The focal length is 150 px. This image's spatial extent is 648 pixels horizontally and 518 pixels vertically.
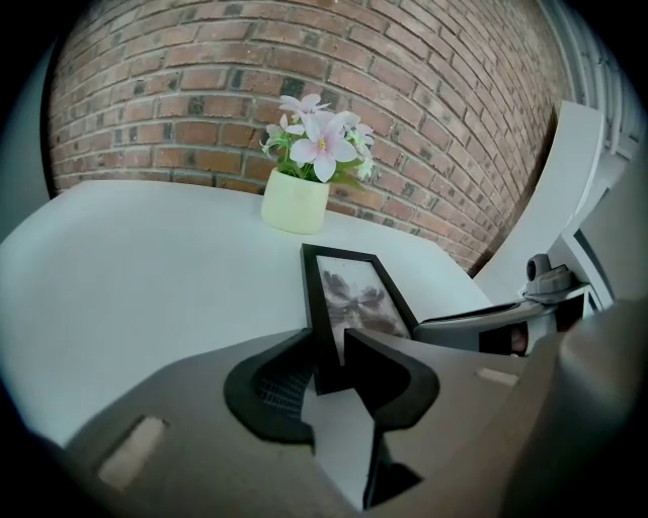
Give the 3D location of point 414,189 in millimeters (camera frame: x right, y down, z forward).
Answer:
(248, -187, 376)

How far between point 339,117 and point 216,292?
0.204 m

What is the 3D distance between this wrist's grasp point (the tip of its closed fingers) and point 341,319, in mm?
15

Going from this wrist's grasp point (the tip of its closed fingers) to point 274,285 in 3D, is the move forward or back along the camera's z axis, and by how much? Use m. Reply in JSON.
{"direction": "forward", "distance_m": 0.029}

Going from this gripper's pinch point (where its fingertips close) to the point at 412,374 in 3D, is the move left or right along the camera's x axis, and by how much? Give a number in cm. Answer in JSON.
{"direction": "right", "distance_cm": 2.6}

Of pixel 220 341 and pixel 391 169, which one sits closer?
pixel 220 341

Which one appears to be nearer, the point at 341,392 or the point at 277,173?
the point at 341,392

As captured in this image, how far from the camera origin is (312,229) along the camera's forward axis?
0.228 m

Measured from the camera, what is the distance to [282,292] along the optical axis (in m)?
0.136

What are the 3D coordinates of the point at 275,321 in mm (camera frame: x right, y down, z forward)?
(-40, 52, 113)

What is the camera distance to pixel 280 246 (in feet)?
0.613

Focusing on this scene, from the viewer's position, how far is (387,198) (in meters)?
0.384

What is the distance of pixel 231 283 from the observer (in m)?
0.123

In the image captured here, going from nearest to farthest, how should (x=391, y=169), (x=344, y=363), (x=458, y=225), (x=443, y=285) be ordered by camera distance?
1. (x=344, y=363)
2. (x=443, y=285)
3. (x=391, y=169)
4. (x=458, y=225)

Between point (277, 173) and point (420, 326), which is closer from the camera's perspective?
point (420, 326)

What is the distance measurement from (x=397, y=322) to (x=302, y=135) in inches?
9.31

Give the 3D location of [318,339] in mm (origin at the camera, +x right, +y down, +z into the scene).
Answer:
(-6, 69, 117)

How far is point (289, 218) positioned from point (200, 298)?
14.6 centimetres

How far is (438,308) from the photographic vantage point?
0.636ft

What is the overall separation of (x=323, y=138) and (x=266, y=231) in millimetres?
136

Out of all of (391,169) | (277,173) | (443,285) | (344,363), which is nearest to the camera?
(344,363)

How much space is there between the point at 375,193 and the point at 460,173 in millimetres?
310

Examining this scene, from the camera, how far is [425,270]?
0.274m

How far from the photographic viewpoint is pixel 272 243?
186mm

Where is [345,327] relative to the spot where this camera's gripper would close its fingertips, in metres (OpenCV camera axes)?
(0.008, 0.005, 0.009)

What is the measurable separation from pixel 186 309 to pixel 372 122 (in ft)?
1.380

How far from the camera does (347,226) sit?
30.7cm
